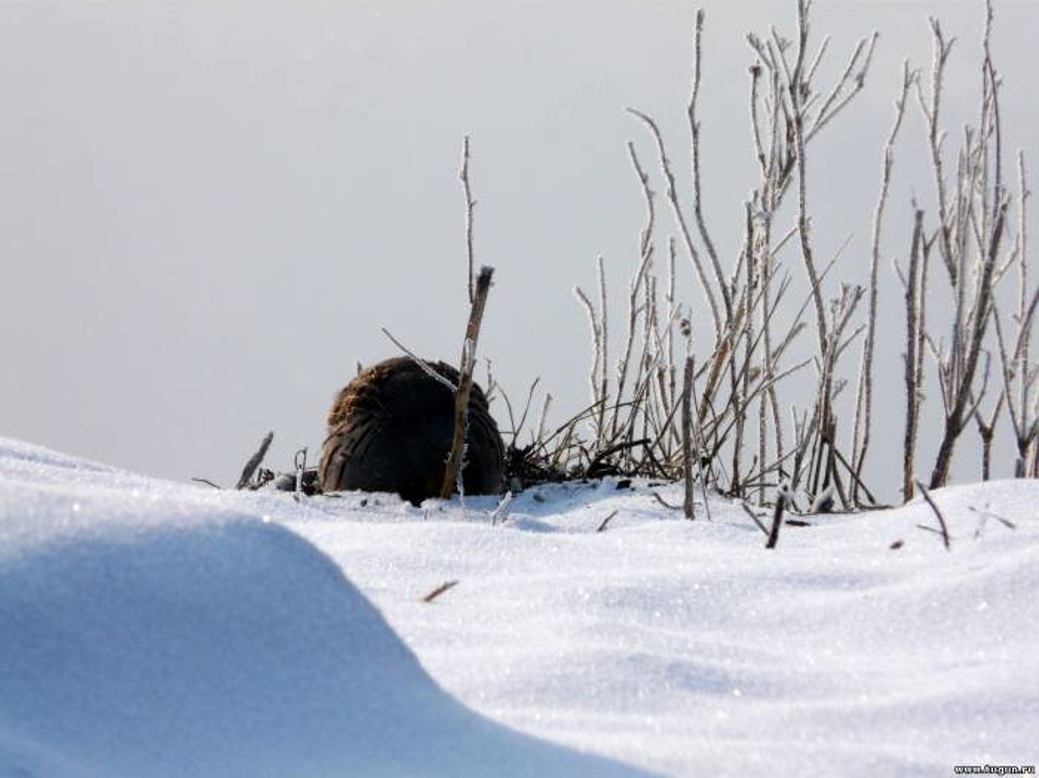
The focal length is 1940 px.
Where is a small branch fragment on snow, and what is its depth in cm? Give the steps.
Position in the image: (937, 514)
Opposite edges: (919, 481), (950, 550)
Size in the image = √((950 - 919)² + (550 - 481)²) = 76 px
Physical size ≈ 5.0 cm
Depth = focal length · physical size / size in the image = 1940 · 5.0 / 76 = 127.6 cm
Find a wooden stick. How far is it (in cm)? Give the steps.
Position in the image: (465, 385)
Opposite edges: (447, 498), (486, 266)
Size in the image = √((486 - 447)² + (498 - 266)²) = 235 px
Physical size ≈ 21.0 cm
Depth = focal length · physical size / size in the image = 1940 · 21.0 / 235 = 173.4 cm
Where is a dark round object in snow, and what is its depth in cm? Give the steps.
Position in the image: (407, 434)
Opposite edges: (328, 428), (500, 441)
Size in the image = √((500 - 328)² + (441 - 428)²) = 172 px
Physical size ≈ 17.0 cm
Depth = focal length · physical size / size in the image = 1940 · 17.0 / 172 = 191.7 cm
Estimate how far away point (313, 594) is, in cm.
105.0
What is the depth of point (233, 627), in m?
1.030
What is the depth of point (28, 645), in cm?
100.7
